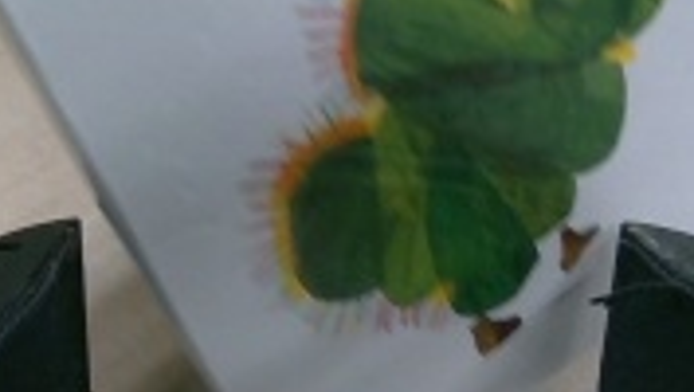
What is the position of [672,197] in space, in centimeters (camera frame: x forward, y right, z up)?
(10.8, 4.0, 0.0)

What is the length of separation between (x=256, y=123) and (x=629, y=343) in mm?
49

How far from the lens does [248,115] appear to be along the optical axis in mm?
76

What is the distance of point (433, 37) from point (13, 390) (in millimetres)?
49

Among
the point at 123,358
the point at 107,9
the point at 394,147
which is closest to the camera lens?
the point at 107,9

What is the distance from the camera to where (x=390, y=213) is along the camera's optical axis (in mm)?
97

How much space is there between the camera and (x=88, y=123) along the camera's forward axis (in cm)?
7.0

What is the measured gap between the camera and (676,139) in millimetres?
107

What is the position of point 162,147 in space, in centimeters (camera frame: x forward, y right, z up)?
(7.3, -1.6, 0.4)

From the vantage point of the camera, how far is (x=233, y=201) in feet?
0.285

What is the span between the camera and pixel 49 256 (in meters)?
0.079

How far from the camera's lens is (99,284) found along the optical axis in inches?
4.79

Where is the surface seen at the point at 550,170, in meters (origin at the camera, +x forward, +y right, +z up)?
(0.107, 0.025, 0.003)

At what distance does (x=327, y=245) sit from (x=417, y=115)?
0.055 ft

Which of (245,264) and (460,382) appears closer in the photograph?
(245,264)

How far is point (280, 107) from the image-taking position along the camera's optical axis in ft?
0.257

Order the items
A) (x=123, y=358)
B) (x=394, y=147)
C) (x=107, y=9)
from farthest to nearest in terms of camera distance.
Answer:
(x=123, y=358) → (x=394, y=147) → (x=107, y=9)

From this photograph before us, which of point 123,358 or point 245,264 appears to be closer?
point 245,264

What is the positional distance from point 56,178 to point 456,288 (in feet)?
0.207

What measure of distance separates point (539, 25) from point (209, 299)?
0.047 meters

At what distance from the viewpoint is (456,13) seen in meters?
0.081

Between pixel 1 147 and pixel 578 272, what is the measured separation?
3.39 inches

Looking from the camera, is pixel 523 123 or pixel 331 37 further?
pixel 523 123
